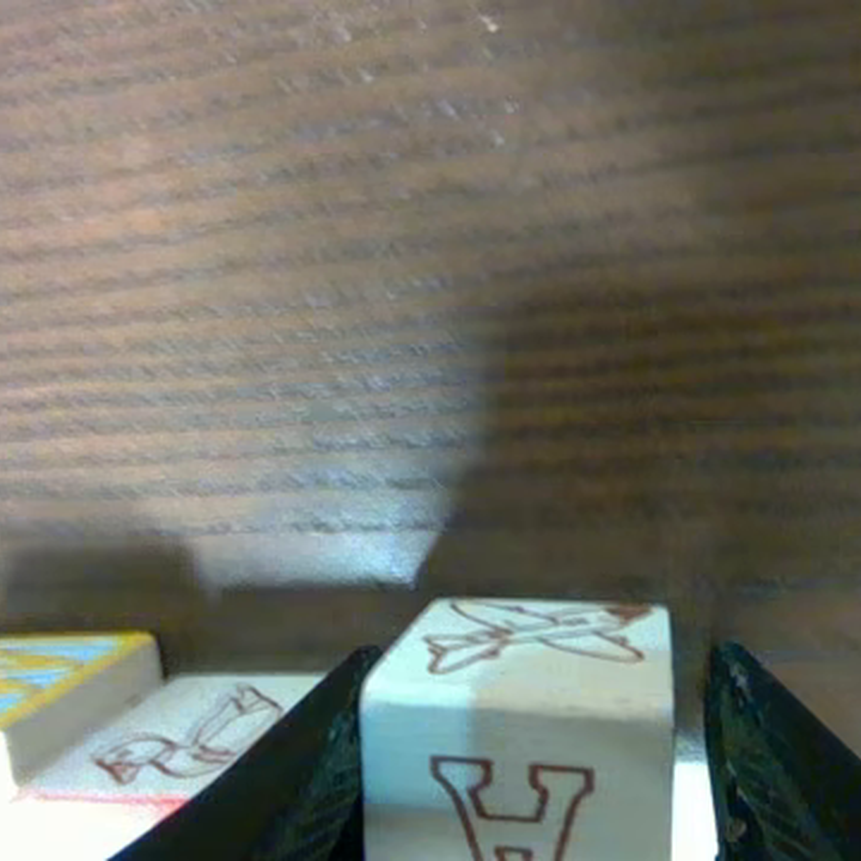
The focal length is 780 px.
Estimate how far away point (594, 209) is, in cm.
9.6
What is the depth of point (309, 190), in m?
0.101
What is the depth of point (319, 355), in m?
0.104
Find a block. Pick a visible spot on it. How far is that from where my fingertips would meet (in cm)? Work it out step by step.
Where the fingertips would meet: at (534, 712), depth ≈ 9.5 cm
Block: at (520, 704), depth ≈ 7.7 cm
Ahead = object depth − fingertip depth = 7.7 − 9.5 = -1.8 cm
Right of the fingertips ≈ -0.1 cm
Down from the fingertips ≈ -0.7 cm
Total distance = √(ahead² + right² + down²) = √((-1.8)² + (-0.1)² + (-0.7)²) = 1.9 cm
